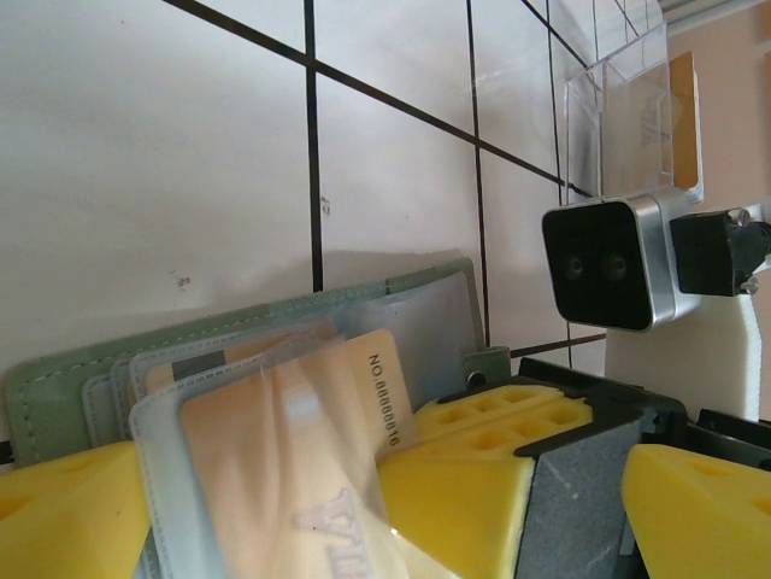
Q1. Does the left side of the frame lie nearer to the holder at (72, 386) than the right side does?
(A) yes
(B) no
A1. (A) yes

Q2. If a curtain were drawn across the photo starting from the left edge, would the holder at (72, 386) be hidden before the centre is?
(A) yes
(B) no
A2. (A) yes

